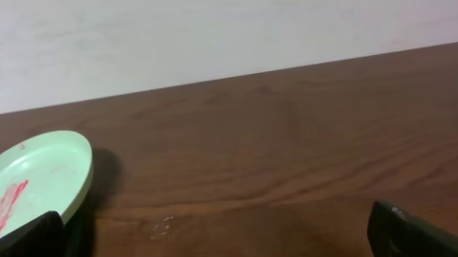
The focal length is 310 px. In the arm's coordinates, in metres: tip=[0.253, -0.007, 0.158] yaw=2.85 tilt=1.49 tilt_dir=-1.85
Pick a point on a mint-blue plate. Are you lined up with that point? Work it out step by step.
Mint-blue plate: at (12, 196)
Going straight down, the gripper lands: below the image
Offset right in the image: about -0.260 m
Offset up in the image: about 0.206 m
Image right, in the arm's axes = (cos(yaw), sin(yaw)) = (cos(2.85), sin(2.85)) = (-0.958, 0.287)
Image up, in the arm's axes = (-sin(yaw), cos(yaw)) = (-0.287, -0.958)
Move = offset right * image right + offset up * image up = -0.260 * (-0.958, 0.287) + 0.206 * (-0.287, -0.958) = (0.190, -0.272) m
Goal = tip + move = (0.253, -0.007) + (0.190, -0.272) = (0.443, -0.279) m
Distance to move = sqrt(0.190^2 + (-0.272)^2) = 0.332 m
Lined up (within 0.02 m)? 0.332 >= 0.02, so no
